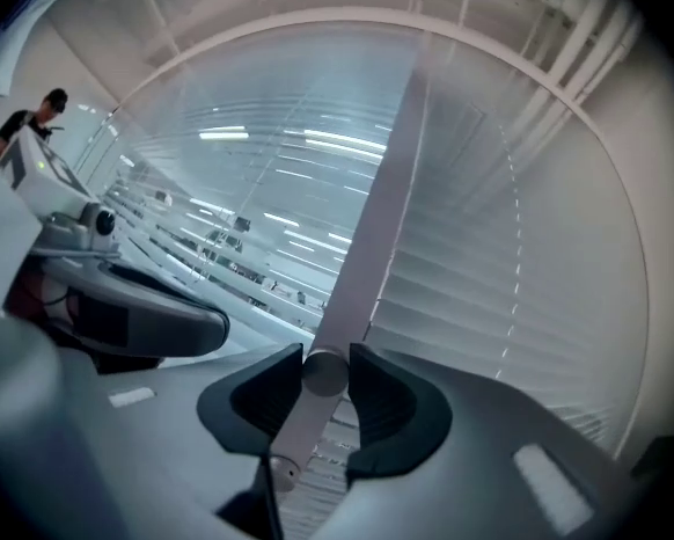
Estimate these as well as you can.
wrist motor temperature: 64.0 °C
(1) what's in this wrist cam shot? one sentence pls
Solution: A gripper with black fingers is in front of a window with horizontal blinds, with a grey bar running up the view, other equipment on the left and a person in dark clothing at the far left.
(2) Which is closer: pixel (273, 189), pixel (342, 284)?
Solution: pixel (342, 284)
(3) Quick one: depth of pixel (309, 109)? Roughly is fine. Write numbers in words.
Solution: twenty-one centimetres
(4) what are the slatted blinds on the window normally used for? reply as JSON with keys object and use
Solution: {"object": "window blinds", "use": "controlling light and privacy"}
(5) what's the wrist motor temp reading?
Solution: 64.0 °C
(6) Range to the point at (379, 203)? Roughly is fine. Write numbers in words.
Solution: thirteen centimetres
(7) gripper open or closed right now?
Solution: Partly open, jaws apart
